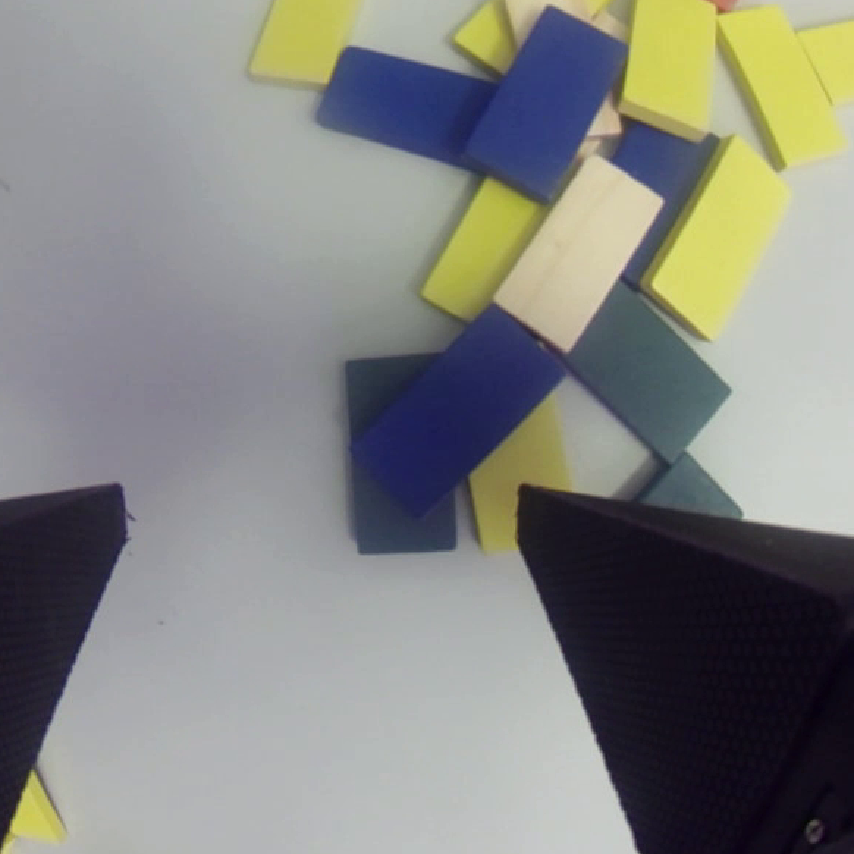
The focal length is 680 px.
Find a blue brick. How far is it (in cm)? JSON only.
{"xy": [460, 408], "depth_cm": 13.1}
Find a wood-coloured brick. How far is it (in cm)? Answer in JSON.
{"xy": [583, 261], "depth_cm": 12.9}
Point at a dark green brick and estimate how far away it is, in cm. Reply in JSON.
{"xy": [401, 527], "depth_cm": 13.7}
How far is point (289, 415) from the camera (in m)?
0.150
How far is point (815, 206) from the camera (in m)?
0.127
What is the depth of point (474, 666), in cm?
13.4
